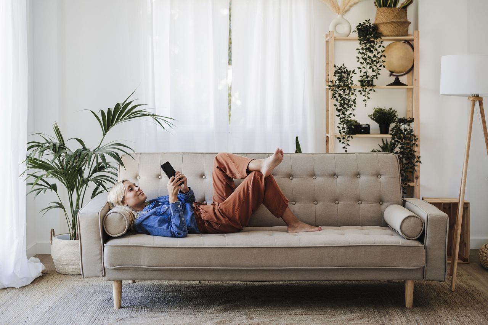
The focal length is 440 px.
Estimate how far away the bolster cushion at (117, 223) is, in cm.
236.9
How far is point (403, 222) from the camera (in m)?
2.373
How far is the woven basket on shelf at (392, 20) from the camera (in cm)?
361.7
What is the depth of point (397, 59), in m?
3.703
